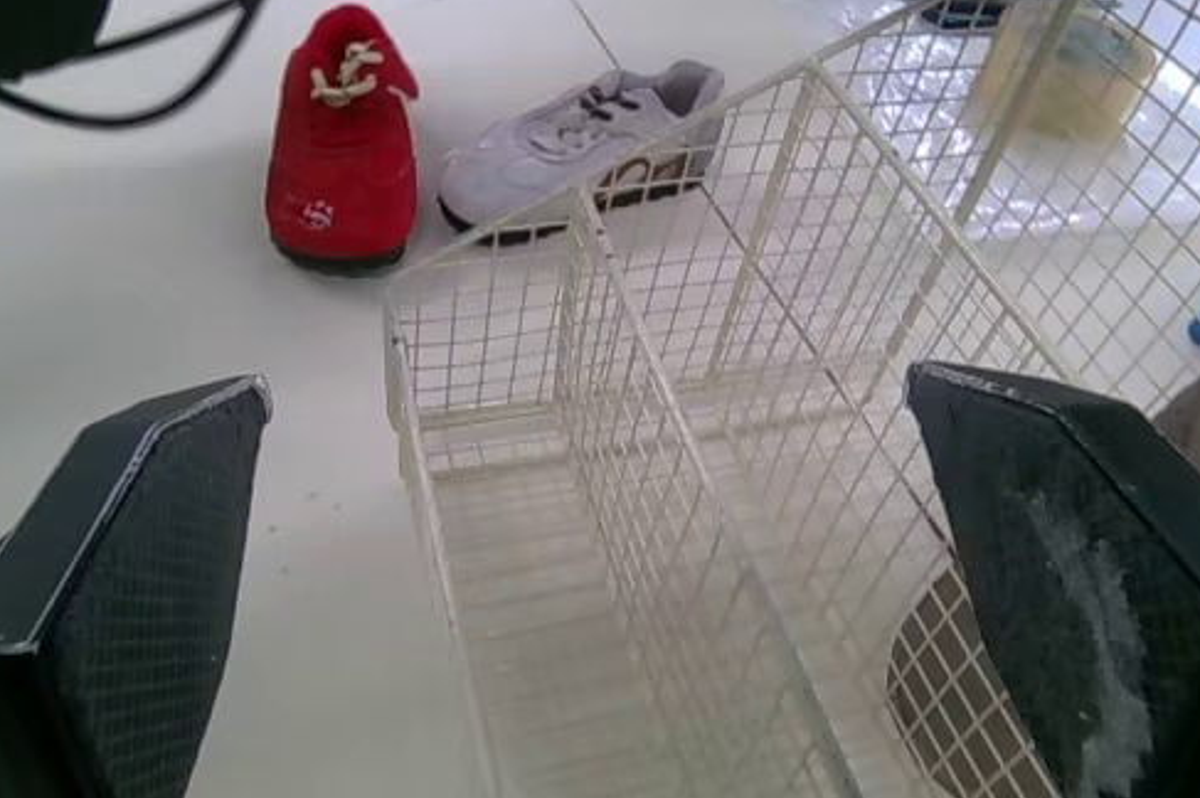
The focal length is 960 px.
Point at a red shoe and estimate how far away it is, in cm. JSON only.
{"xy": [343, 161], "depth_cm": 45.8}
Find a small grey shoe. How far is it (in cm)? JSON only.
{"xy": [602, 131], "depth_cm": 47.7}
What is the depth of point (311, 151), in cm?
46.1
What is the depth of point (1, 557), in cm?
6.4
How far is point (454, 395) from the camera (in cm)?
42.2
